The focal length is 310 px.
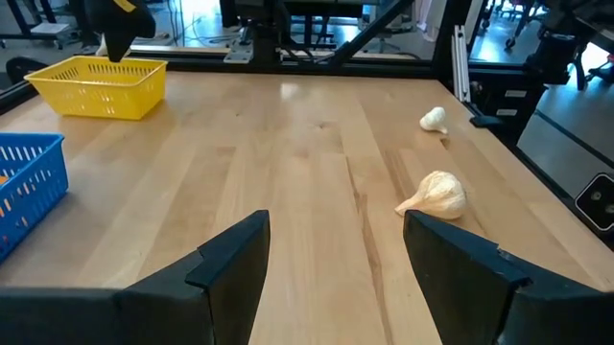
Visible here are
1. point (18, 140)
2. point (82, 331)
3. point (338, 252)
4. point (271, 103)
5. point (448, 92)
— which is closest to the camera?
point (82, 331)

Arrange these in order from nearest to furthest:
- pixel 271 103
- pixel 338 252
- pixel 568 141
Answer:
pixel 338 252 → pixel 271 103 → pixel 568 141

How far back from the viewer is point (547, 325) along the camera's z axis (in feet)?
0.167

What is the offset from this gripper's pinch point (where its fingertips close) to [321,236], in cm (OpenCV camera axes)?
(0.1, 3.6, 17.6)

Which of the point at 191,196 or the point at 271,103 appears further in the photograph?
the point at 271,103

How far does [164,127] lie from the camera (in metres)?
0.434

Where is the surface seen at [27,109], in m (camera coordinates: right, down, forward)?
(-0.422, -0.099, 0.460)

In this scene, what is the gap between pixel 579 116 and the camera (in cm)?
251.6

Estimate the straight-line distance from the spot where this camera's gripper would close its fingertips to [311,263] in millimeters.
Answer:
161

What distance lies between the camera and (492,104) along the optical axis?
0.673 m

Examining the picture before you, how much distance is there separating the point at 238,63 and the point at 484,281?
631 mm

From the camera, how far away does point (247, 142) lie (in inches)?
16.27

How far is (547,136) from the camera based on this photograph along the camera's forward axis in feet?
7.275

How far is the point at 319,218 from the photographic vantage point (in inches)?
11.95

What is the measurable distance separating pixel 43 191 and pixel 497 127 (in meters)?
0.576

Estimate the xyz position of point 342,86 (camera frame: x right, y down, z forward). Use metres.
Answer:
(0.064, -0.169, 0.589)

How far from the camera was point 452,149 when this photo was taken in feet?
1.384

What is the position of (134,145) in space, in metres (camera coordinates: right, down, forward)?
(-0.223, -0.039, 0.394)

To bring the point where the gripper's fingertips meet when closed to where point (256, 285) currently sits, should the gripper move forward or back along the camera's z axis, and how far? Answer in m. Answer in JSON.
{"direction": "back", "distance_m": 0.021}

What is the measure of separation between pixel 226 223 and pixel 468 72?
532 millimetres

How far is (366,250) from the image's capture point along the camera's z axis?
0.274m

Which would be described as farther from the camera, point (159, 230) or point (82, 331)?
point (159, 230)

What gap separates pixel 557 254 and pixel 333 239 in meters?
0.205

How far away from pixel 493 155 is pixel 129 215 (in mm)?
442

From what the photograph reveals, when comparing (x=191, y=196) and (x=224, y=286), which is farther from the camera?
(x=191, y=196)

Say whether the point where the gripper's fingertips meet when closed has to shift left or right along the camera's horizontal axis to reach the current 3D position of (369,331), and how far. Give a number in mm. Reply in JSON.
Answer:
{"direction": "right", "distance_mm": 32}

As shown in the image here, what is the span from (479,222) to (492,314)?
279 mm
